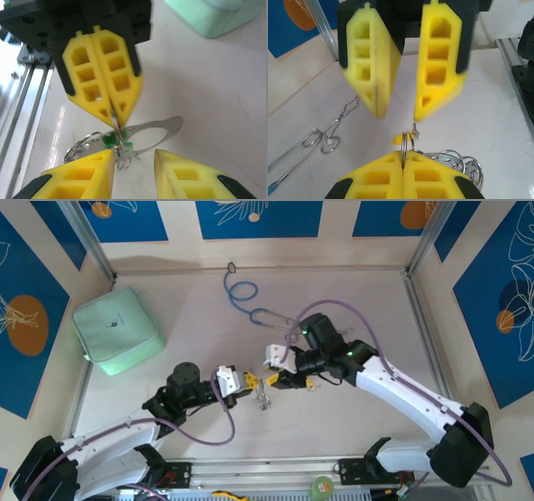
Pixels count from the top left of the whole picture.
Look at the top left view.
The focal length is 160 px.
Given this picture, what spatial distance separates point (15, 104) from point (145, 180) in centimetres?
27.6

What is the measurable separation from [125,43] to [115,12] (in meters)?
0.020

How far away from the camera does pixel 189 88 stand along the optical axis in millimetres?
360

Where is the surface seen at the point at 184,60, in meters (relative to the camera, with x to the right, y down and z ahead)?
(0.127, -0.095, 0.396)

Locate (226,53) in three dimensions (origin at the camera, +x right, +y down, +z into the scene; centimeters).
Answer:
(24.5, -11.8, 42.0)

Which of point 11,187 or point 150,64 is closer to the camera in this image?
point 11,187

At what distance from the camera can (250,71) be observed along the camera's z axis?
1.311 ft

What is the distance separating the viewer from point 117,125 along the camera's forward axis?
108 mm

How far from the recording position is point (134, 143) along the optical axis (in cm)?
29.5

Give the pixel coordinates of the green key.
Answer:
(111, 143)

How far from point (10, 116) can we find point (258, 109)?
501 millimetres

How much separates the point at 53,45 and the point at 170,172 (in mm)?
97

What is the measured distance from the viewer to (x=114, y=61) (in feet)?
0.341

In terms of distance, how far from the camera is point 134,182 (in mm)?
266

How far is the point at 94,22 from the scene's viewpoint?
0.100 m

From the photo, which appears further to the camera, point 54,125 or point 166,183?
point 54,125

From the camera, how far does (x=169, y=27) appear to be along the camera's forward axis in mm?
447

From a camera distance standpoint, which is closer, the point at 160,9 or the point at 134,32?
the point at 134,32
